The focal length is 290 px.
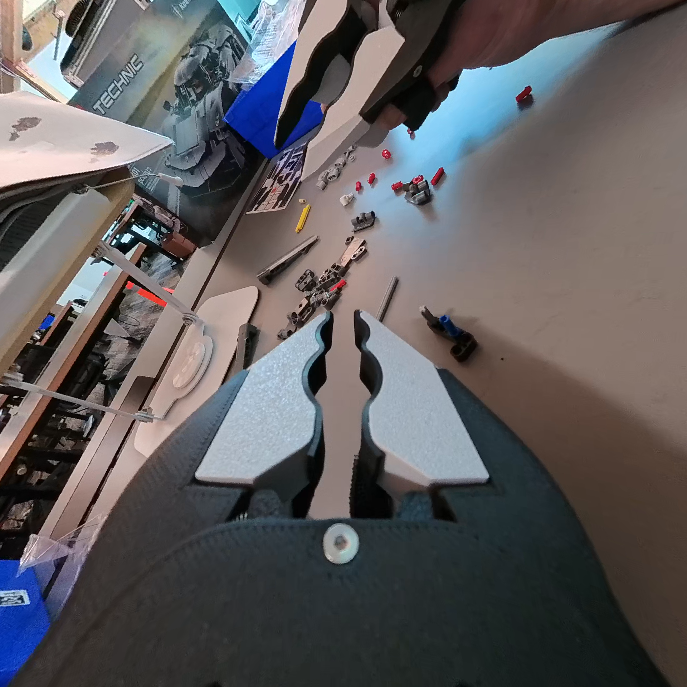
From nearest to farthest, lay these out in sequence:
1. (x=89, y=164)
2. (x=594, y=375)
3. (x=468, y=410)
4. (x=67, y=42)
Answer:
(x=468, y=410)
(x=594, y=375)
(x=89, y=164)
(x=67, y=42)

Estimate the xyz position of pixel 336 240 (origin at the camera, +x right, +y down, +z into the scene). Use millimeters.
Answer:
(-7, -106, 299)

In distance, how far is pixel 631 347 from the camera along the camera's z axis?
0.119 metres

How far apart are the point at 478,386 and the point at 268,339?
210 mm

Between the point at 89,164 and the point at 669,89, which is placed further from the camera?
the point at 89,164

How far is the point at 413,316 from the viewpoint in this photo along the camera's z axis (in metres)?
0.194

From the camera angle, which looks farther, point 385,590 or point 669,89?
point 669,89

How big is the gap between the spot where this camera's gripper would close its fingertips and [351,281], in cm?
11.0

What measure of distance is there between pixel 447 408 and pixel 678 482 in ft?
0.291

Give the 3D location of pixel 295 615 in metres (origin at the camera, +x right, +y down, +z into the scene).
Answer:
(-0.007, 0.039, 0.042)

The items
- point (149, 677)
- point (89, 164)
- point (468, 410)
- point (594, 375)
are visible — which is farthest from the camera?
point (89, 164)

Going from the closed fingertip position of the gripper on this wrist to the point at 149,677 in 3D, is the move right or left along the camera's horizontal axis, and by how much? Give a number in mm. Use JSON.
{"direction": "left", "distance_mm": 25}

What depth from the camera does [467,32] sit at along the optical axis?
0.172m

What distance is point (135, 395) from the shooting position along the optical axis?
1.544 ft

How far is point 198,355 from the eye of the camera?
356mm

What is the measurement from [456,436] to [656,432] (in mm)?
91

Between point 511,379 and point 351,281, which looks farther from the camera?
point 351,281

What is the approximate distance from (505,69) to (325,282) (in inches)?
9.59

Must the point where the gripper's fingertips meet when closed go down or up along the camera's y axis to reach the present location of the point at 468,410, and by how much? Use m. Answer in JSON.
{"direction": "down", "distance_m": 0.034}

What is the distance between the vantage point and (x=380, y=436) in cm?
7.2

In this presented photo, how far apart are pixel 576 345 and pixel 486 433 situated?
93mm

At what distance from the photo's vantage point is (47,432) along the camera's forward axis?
313.8 centimetres

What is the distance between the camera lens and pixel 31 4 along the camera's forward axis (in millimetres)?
4323

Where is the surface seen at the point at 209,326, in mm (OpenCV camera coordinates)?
(-183, -23, 395)

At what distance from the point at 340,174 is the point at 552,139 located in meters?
0.239

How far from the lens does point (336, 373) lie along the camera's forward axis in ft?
0.706

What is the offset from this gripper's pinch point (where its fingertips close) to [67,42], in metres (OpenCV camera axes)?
(-4.574, -4.973, 4.618)
